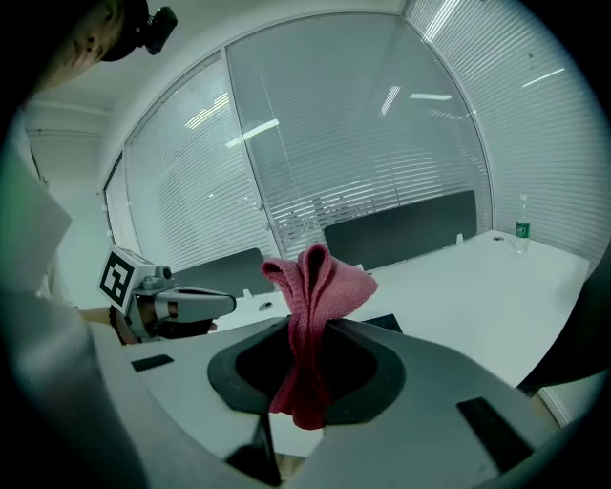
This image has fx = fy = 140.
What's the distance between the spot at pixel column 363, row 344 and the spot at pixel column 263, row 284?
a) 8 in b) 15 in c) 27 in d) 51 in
c)
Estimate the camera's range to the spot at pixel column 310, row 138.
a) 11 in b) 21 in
b)
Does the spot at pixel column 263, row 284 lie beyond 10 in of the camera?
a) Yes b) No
a)
